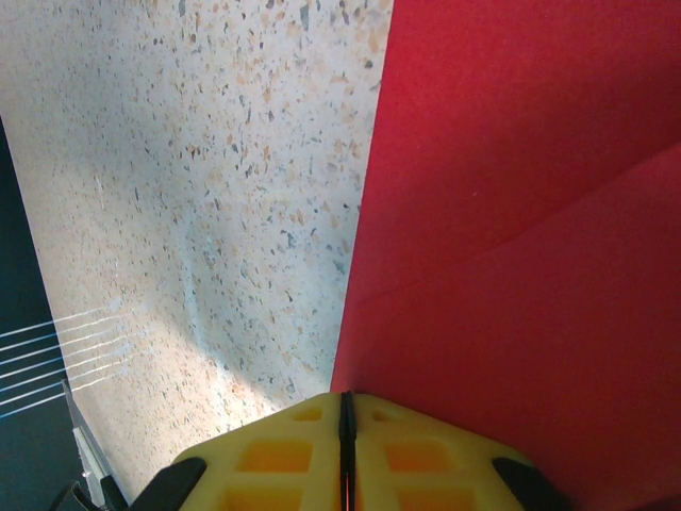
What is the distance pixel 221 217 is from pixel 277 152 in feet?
0.119

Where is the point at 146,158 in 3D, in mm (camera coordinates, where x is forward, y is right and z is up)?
(158, -75, 39)

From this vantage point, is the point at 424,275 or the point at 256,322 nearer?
the point at 424,275

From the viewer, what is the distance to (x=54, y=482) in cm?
59.9

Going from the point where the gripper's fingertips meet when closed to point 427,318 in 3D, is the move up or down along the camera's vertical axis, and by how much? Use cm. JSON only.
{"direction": "up", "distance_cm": 2.4}

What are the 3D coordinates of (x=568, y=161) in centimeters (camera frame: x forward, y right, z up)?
(5.2, 2.8, 1.2)

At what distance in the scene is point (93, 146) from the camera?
0.207m

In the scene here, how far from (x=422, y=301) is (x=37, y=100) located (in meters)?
0.328

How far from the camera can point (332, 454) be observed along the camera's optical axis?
6.4 centimetres

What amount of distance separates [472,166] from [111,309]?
0.262 metres

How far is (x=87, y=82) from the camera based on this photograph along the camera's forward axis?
0.191 meters

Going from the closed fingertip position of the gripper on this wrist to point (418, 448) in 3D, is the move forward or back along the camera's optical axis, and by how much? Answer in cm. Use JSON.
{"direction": "back", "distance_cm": 2.3}

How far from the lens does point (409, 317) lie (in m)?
0.076

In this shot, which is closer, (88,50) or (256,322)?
(256,322)

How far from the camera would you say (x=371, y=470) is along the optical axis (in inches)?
2.34

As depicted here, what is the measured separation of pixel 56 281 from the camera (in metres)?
0.411

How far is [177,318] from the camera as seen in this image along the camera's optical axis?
0.568 ft

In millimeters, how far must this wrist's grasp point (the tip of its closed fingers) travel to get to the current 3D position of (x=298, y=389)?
24

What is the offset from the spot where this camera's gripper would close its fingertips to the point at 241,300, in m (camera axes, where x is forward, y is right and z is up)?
(0.033, -0.032, 0.022)

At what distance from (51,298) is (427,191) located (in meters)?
0.537

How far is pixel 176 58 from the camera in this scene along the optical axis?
0.122 m

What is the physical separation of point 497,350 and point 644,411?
1.9 centimetres

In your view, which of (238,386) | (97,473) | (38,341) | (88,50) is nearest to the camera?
(238,386)

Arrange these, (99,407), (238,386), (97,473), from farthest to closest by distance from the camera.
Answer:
(97,473) > (99,407) > (238,386)

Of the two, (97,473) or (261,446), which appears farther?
(97,473)

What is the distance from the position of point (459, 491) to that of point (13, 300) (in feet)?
1.991

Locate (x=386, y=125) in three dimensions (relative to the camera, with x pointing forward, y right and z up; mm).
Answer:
(70, 8, 23)
